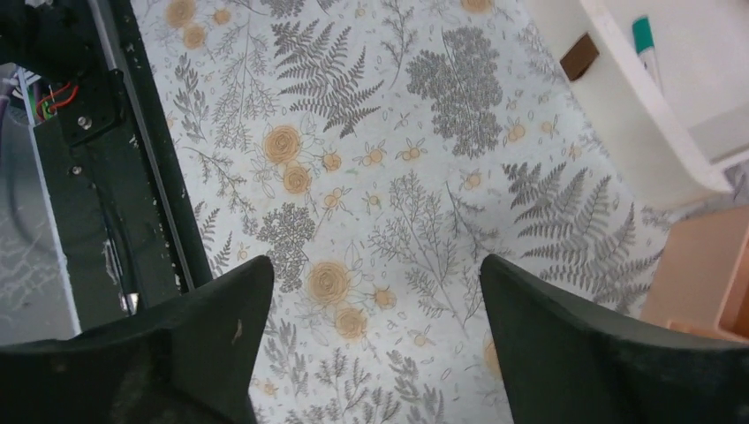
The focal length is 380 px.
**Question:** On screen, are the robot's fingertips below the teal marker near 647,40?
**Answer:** Yes.

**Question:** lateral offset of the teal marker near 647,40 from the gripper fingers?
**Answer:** Close to 226 millimetres to the right.

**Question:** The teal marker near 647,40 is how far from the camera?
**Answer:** Somewhere near 316 millimetres.

